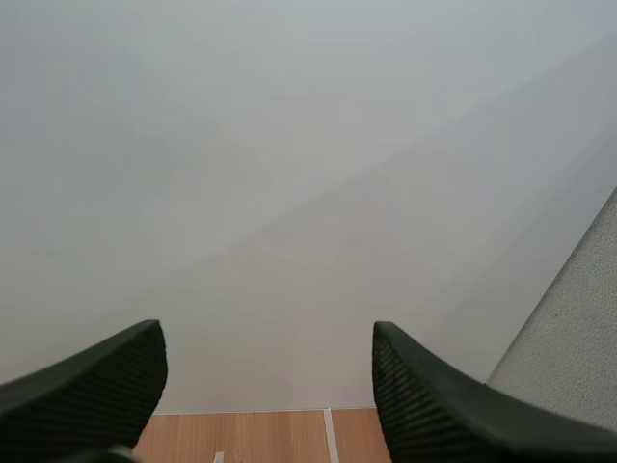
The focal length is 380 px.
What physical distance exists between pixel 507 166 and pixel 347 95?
18.3cm

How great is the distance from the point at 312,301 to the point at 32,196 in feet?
0.985

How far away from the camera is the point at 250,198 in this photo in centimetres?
35.6

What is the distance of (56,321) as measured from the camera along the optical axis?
0.422 meters

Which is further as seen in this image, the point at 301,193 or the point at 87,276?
the point at 87,276

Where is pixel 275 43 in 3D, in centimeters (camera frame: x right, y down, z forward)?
(-2.7, -14.4, 27.9)

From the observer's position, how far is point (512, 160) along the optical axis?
14.48 inches

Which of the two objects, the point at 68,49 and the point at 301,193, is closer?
the point at 68,49

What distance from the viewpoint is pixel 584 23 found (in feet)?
0.984

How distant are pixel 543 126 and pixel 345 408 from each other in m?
0.487

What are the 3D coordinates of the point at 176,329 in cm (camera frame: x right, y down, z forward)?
(-16.3, 11.4, 45.3)

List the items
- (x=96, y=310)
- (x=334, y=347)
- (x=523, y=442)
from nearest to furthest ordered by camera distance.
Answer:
(x=523, y=442)
(x=96, y=310)
(x=334, y=347)

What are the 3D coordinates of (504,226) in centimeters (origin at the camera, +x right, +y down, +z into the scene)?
(21.8, -1.0, 41.8)

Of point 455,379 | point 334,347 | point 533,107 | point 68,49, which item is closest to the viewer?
point 455,379

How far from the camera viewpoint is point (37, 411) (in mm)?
64

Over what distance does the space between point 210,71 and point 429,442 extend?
28.8 cm

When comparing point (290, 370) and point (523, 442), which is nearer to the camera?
point (523, 442)

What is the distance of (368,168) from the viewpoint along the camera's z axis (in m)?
0.353

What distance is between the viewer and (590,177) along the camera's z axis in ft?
1.291

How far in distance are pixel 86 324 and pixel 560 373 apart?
0.594m

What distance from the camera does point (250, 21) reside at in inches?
10.55

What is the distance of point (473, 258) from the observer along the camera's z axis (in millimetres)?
441

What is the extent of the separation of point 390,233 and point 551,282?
0.859 feet
